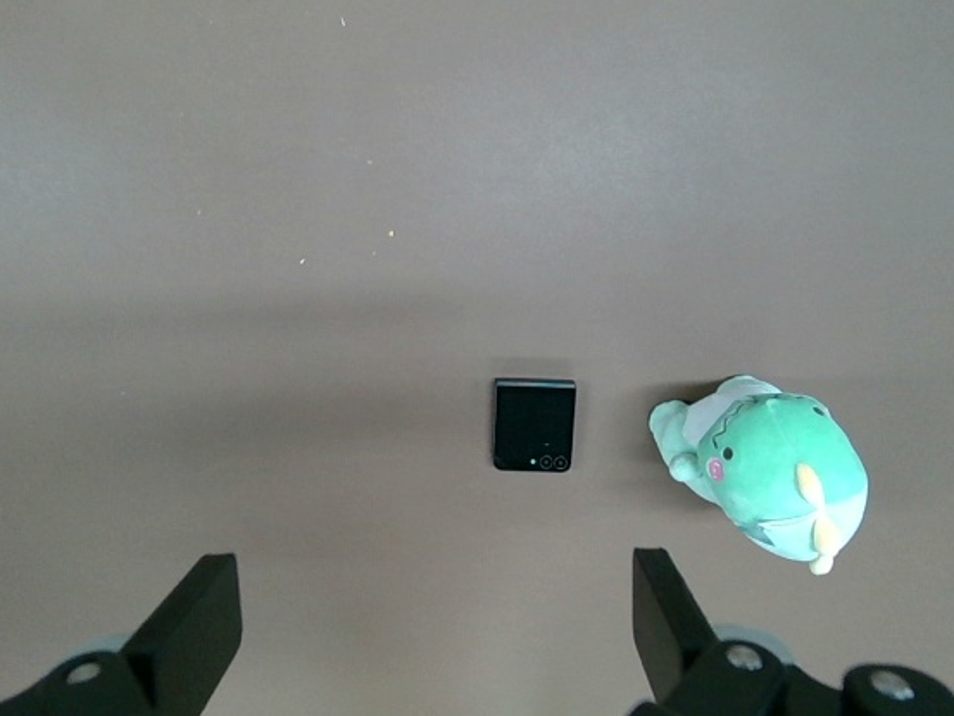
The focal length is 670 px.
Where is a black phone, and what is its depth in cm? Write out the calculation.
Location: (535, 411)
Endpoints: (531, 469), (535, 380)
Size in the image = √((535 - 531)² + (469 - 380)²) = 89 px
Physical size ≈ 8.3 cm
Depth = focal length × physical size / size in the image = 670 × 8.3 / 89 = 62.5 cm
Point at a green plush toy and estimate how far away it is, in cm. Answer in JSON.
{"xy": [761, 451], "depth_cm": 43.2}
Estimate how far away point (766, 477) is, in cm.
42.7
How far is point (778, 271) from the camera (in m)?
0.581
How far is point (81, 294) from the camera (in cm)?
58.7
